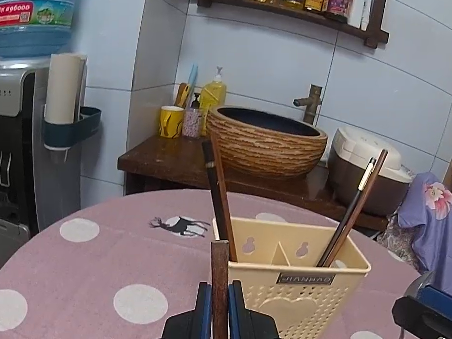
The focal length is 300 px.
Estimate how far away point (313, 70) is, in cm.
101.7
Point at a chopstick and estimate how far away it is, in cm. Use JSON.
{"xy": [373, 168], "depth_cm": 28.8}
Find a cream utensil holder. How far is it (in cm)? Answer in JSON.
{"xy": [282, 282], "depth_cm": 23.4}
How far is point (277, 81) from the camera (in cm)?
106.0
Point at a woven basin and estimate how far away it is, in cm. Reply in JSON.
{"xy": [258, 142], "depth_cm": 75.5}
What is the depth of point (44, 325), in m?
0.290
